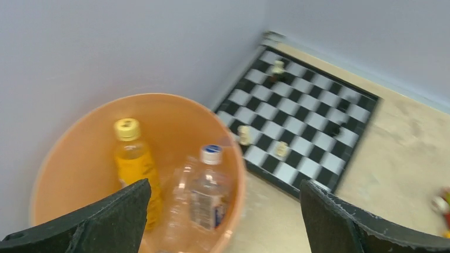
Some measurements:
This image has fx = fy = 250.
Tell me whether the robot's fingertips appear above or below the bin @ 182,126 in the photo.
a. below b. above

a

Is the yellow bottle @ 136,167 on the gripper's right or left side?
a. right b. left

b

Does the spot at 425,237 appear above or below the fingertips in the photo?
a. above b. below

b

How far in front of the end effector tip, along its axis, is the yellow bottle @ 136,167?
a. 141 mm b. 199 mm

a

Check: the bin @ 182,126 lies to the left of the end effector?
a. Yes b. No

a

